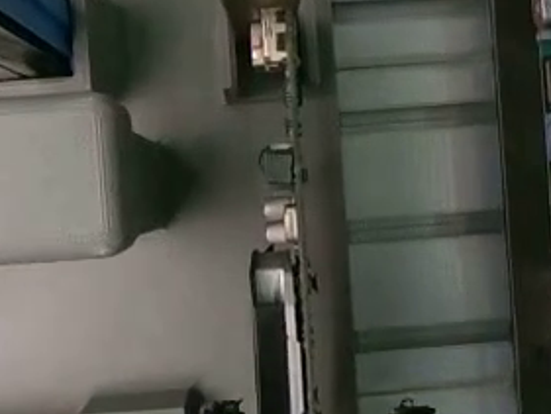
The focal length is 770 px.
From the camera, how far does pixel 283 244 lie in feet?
0.681

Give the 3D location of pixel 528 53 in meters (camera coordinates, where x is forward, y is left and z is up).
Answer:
(0.263, -0.086, 0.052)

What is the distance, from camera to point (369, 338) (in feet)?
0.926

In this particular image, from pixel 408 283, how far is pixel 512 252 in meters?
0.039

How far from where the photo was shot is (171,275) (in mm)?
276

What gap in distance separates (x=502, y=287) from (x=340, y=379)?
2.68 inches

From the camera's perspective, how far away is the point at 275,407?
0.202m

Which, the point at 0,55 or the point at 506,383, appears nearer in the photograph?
the point at 0,55

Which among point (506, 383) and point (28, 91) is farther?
point (506, 383)

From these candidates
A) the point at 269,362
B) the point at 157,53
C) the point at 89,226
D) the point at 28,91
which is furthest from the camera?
the point at 157,53

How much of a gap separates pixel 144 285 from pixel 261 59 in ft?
0.354

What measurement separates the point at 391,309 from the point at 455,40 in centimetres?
10.0

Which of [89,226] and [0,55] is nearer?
[89,226]

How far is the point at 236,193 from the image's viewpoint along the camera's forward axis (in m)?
0.276

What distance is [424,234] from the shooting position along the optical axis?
0.921ft

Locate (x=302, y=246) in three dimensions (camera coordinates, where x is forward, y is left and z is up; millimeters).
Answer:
(199, -7, -10)

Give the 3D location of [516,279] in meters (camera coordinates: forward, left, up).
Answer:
(0.266, -0.083, -0.025)

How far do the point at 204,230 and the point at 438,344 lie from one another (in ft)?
0.310

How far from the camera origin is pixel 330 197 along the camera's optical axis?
0.904ft

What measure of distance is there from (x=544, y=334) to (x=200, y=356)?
120mm

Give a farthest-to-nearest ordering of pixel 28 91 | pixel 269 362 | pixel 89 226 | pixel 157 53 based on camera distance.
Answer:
1. pixel 157 53
2. pixel 28 91
3. pixel 269 362
4. pixel 89 226

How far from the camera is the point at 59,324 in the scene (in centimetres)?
27.5

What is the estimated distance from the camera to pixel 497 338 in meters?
0.282
